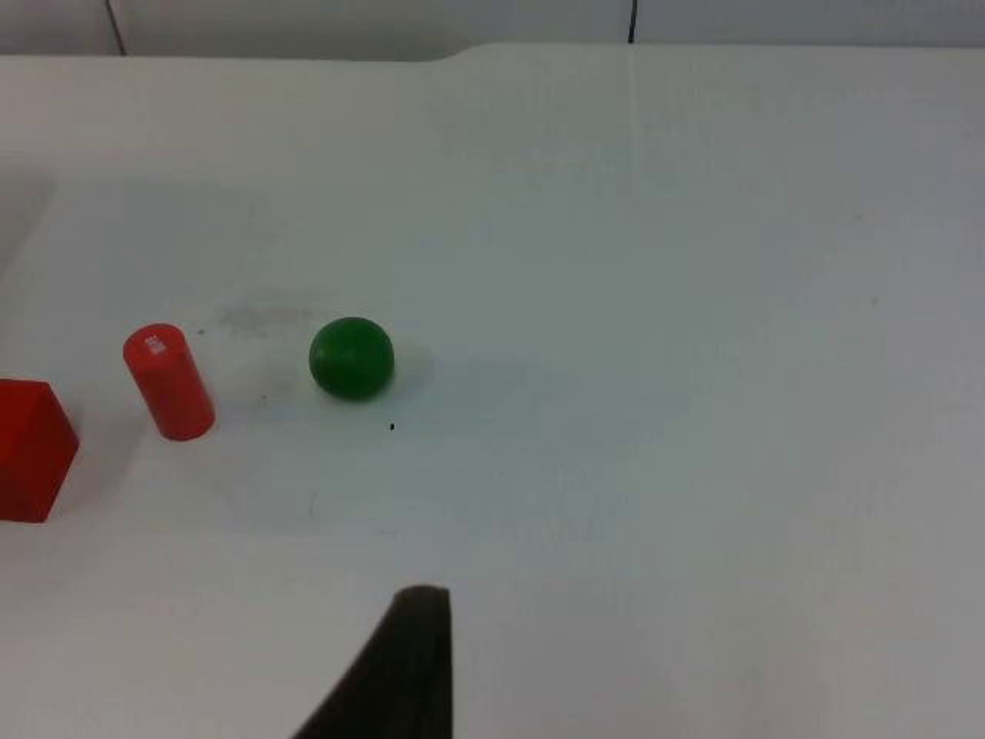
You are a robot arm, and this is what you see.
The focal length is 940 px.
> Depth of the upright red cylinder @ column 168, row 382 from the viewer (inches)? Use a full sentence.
From the lens, the upright red cylinder @ column 168, row 382 is about 17.6 inches away.
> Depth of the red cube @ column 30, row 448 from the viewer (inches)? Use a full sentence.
From the lens, the red cube @ column 30, row 448 is about 17.0 inches away.
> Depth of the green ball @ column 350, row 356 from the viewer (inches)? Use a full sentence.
From the lens, the green ball @ column 350, row 356 is about 18.7 inches away.
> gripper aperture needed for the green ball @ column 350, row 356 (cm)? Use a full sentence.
The true width of the green ball @ column 350, row 356 is 4.4 centimetres.
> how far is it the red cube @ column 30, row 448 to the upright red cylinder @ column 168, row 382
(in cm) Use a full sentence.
Measured point to point, the red cube @ column 30, row 448 and the upright red cylinder @ column 168, row 382 are 6.6 centimetres apart.
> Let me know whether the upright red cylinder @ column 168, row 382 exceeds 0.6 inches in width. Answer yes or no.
yes
